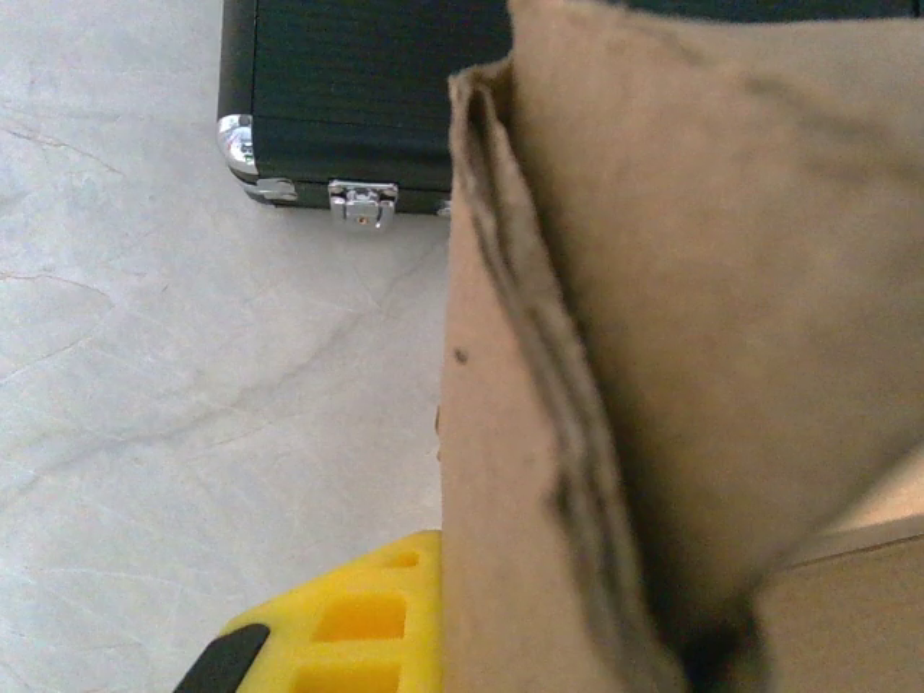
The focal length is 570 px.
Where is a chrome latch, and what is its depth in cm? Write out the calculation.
Position in the image: (364, 205)
Endpoints: (331, 203), (395, 207)
Apparent span = √((395 − 331)² + (207 − 203)²) = 64 px
Real span ≈ 2.5 cm
Depth = focal length × real span ÷ apparent span = 570 × 2.5 ÷ 64 = 22.3 cm
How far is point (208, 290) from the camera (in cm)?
25.1
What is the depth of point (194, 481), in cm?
24.3
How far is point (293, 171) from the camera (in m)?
0.207
